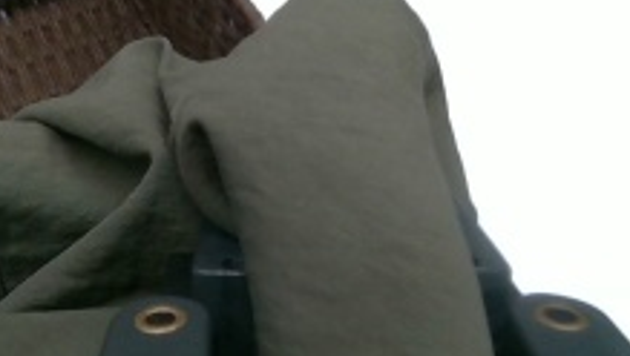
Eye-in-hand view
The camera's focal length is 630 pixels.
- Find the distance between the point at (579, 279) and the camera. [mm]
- Around 313 mm
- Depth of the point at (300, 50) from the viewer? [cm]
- Around 9.4 cm
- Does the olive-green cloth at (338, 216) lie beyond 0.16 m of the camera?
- Nope
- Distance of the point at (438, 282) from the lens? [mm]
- Around 75 mm
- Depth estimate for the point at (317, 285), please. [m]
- Around 0.075 m
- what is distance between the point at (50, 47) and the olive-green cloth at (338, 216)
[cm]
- Around 31.5 cm
